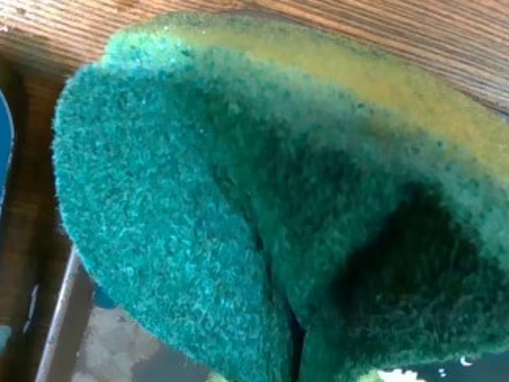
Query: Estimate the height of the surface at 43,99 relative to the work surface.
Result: Roughly 0.0 cm
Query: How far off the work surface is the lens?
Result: Roughly 19.5 cm
